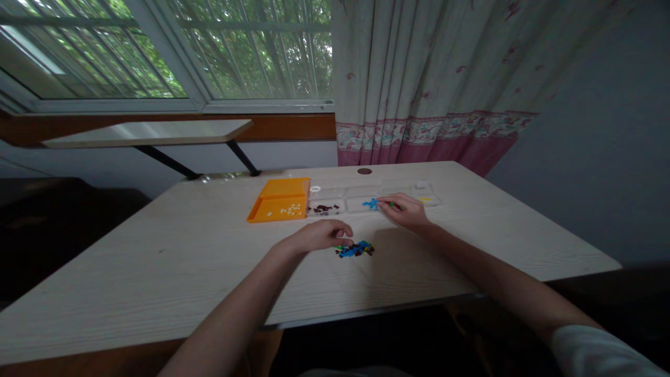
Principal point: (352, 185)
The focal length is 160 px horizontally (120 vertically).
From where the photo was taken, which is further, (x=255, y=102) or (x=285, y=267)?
(x=255, y=102)

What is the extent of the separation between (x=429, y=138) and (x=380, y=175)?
0.40m

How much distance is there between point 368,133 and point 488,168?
81.5cm

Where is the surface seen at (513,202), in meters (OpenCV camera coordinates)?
(0.421, 0.060, 0.421)

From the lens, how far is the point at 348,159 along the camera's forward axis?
77.8cm

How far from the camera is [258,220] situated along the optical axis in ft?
1.23

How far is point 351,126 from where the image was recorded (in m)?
0.67

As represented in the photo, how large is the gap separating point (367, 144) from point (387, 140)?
94 millimetres

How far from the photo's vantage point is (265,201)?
0.43m

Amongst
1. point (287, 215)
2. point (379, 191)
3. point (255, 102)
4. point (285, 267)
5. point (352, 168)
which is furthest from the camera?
point (255, 102)

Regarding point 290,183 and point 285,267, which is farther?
point 290,183

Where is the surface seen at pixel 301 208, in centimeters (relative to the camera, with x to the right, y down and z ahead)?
(-12.9, 7.8, 41.1)

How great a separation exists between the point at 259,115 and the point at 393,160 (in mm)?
659

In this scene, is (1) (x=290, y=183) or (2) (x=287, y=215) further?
(1) (x=290, y=183)

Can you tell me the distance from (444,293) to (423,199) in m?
0.26

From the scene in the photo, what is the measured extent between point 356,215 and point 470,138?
2.839ft

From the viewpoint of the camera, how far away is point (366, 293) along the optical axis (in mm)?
255

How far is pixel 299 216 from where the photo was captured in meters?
0.39

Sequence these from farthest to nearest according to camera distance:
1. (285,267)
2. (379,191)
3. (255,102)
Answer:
(255,102) → (379,191) → (285,267)

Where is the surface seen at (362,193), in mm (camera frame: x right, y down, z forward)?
(29, 32, 457)

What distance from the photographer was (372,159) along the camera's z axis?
29.57 inches

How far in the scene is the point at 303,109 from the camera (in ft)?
2.26

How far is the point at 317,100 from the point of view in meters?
0.66
